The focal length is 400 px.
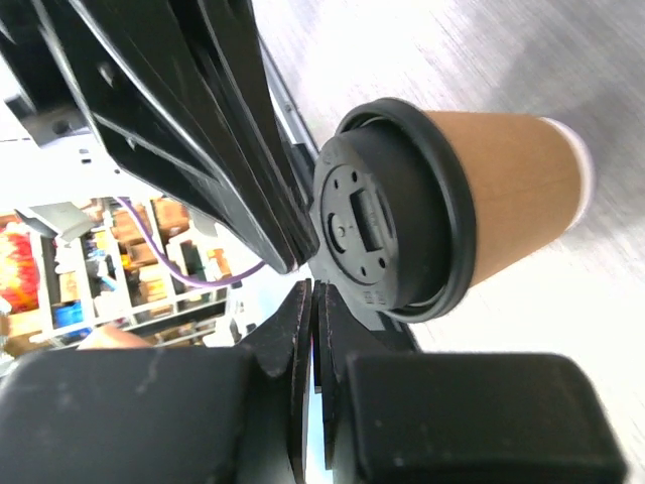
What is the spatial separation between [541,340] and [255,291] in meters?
0.658

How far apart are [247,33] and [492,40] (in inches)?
5.83

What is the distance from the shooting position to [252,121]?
112mm

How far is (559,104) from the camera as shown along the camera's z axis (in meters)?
0.177

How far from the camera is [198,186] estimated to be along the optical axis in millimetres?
142

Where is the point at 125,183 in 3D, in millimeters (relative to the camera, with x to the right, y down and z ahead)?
(-196, -58, 388)

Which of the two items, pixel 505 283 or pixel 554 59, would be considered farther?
pixel 505 283

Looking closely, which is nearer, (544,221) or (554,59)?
(544,221)

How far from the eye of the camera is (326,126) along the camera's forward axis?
1.245ft

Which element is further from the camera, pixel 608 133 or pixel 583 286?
pixel 583 286

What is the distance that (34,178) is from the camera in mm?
345

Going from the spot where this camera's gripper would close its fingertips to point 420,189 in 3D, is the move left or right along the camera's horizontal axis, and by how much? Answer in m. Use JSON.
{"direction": "right", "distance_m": 0.034}

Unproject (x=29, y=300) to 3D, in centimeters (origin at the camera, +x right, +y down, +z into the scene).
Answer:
(-211.5, 42.6, 280.5)

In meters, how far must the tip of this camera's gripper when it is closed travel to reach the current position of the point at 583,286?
0.133

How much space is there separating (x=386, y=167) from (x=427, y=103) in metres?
0.145

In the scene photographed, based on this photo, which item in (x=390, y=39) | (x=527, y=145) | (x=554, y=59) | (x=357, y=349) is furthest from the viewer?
(x=390, y=39)

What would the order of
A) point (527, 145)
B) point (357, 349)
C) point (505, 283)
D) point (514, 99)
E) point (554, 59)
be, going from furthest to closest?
point (505, 283), point (514, 99), point (554, 59), point (527, 145), point (357, 349)

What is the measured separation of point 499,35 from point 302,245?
0.154m

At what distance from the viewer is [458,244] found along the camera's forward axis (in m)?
0.123

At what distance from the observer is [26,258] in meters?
2.811

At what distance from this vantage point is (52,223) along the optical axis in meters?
0.713

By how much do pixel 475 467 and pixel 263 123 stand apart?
0.338 ft

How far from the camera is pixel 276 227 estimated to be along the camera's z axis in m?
0.124

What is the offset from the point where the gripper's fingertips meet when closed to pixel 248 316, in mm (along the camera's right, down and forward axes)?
(-174, 156, 773)

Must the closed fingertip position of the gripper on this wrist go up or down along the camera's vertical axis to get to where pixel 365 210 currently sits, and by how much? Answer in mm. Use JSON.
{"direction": "up", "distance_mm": 29}

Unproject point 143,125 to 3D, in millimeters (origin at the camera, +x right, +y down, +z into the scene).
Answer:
(-57, -37, 123)

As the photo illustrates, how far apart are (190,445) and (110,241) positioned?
343.8cm
